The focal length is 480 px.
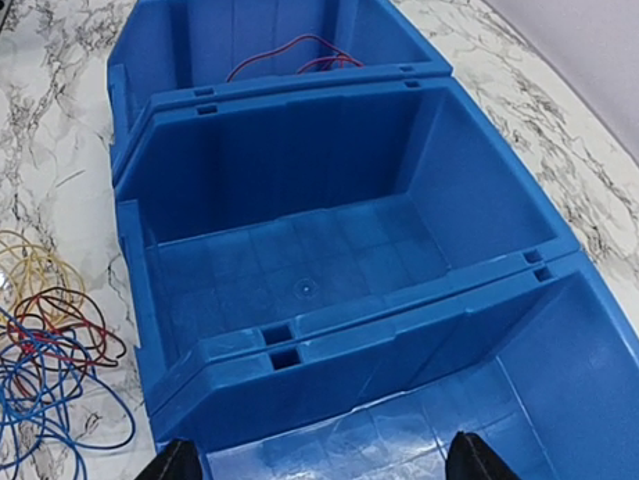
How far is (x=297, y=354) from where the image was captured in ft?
0.614

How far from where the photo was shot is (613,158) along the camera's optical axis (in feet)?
1.537

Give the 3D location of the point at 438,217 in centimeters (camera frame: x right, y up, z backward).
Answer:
(9.0, 1.7, -35.2)

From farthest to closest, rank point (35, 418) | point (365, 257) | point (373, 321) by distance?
point (365, 257), point (35, 418), point (373, 321)

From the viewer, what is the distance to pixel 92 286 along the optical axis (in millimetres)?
311

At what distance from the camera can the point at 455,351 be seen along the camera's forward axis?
10.06 inches

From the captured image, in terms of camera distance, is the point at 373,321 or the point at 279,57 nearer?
the point at 373,321

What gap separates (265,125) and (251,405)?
16.3cm

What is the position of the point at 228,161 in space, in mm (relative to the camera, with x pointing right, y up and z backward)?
(-57, 49, -294)

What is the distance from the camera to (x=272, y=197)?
0.338m

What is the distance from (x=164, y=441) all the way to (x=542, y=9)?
2.267 feet

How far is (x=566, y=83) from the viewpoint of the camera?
56.6 cm

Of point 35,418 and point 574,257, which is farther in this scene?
point 35,418

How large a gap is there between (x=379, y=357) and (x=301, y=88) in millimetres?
165

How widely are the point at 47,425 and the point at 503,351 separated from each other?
29.9cm

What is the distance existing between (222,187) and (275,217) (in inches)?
2.26

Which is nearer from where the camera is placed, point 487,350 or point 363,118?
point 487,350

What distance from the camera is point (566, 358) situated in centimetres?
24.5

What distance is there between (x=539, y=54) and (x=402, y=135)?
0.415 metres

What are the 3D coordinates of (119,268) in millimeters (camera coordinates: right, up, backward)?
(-143, -21, -322)

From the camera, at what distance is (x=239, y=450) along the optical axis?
0.258 meters

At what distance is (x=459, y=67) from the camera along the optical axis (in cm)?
52.5

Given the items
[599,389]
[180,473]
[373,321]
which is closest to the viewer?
[180,473]
